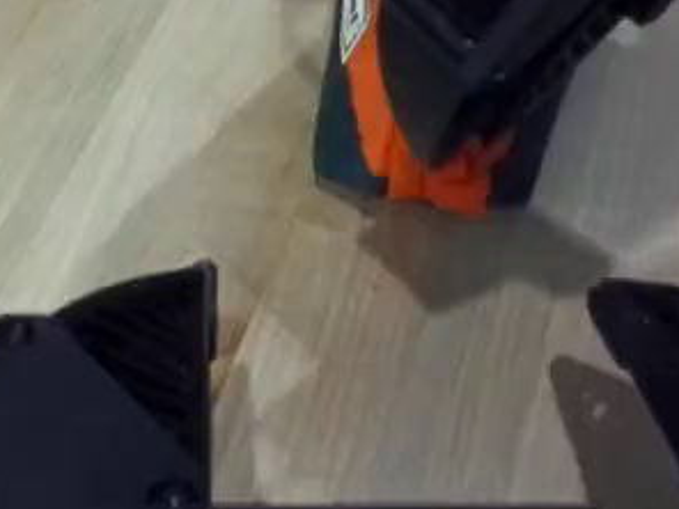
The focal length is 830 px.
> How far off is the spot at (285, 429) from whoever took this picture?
10.3 inches
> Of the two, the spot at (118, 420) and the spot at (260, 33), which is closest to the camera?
The spot at (118, 420)
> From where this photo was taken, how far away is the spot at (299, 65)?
13.2 inches
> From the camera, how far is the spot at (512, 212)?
11.7 inches
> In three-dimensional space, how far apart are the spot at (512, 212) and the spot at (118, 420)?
7.6 inches
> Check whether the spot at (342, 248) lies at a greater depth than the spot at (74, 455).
Yep
